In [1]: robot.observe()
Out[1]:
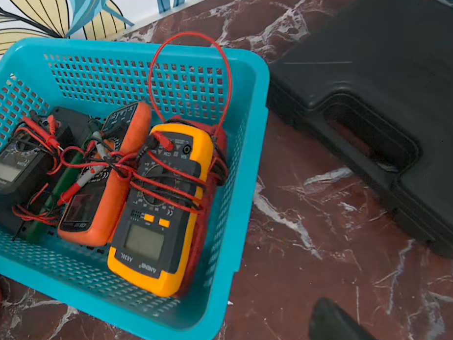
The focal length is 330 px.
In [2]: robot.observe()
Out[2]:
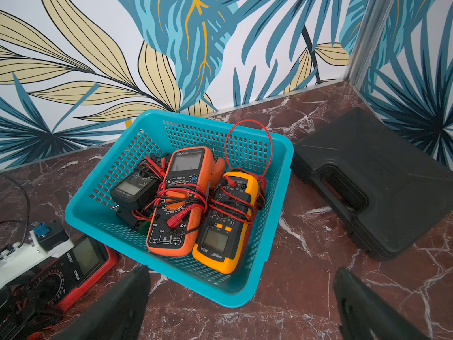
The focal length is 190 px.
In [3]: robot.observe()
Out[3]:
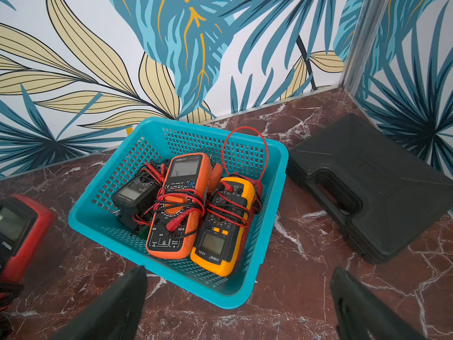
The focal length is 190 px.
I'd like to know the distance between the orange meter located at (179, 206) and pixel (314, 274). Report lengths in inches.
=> approx. 10.2 inches
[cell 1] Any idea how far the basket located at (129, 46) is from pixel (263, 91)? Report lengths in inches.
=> approx. 6.5 inches
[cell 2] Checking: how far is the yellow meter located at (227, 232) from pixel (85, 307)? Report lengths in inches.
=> approx. 12.2 inches
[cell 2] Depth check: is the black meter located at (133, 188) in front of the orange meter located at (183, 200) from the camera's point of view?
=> no
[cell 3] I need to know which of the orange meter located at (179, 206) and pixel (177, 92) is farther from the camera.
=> pixel (177, 92)
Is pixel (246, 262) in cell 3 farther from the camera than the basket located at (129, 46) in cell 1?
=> no
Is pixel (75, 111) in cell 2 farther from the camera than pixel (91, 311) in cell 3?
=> yes
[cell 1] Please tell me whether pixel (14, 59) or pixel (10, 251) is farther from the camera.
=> pixel (14, 59)
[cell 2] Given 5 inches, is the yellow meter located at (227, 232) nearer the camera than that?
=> no
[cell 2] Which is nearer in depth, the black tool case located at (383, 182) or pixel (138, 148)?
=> the black tool case located at (383, 182)
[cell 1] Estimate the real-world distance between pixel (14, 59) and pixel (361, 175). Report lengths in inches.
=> approx. 17.3 inches
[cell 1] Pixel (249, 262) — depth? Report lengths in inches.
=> approx. 14.9 inches
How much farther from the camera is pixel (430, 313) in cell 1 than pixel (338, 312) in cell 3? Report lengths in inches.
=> 10.7 inches
